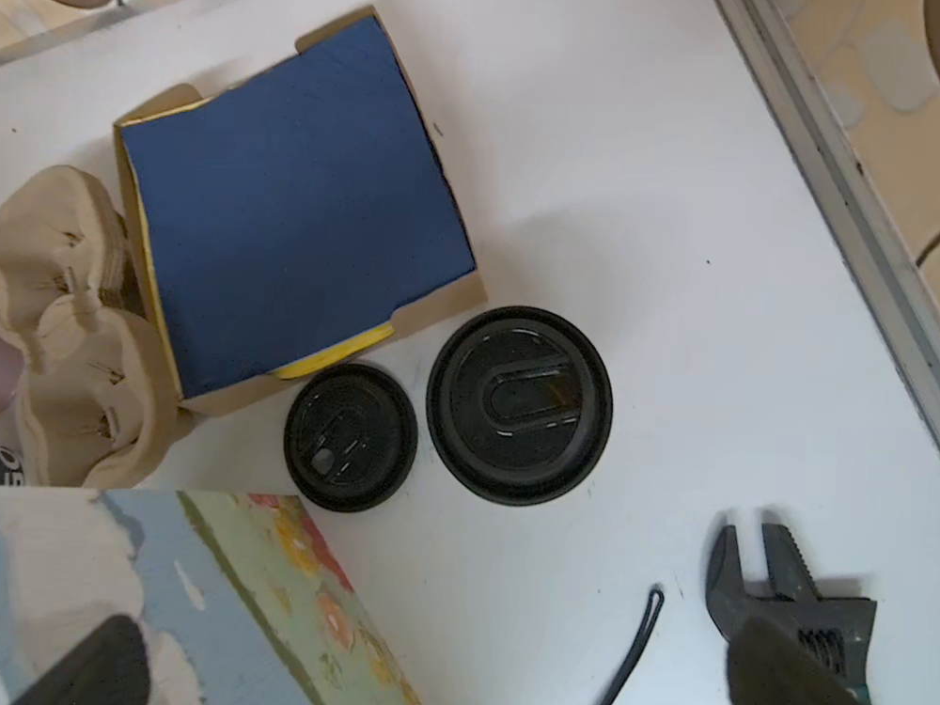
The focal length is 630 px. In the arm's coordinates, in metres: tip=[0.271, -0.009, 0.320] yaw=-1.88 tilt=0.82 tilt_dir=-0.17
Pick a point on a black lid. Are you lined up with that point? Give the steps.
Black lid: pixel (518, 387)
Spot straight below the gripper: (505, 562)
Error right in the picture ≈ 0.015 m
Error up in the picture ≈ 0.076 m
Picture right, in the arm's axes = (cos(yaw), sin(yaw)) = (cos(-1.88), sin(-1.88)) = (-0.304, -0.953)
Picture up, in the arm's axes = (-sin(yaw), cos(yaw)) = (0.953, -0.304)
Move = error right * picture right + error up * picture up = 0.015 * (-0.304, -0.953) + 0.076 * (0.953, -0.304) = (0.068, -0.037) m
Goal = tip + move = (0.271, -0.009) + (0.068, -0.037) = (0.339, -0.046) m
Distance to move = sqrt(0.068^2 + (-0.037)^2) = 0.077 m
Lined up (within 0.02 m)? 0.077 >= 0.02, so no
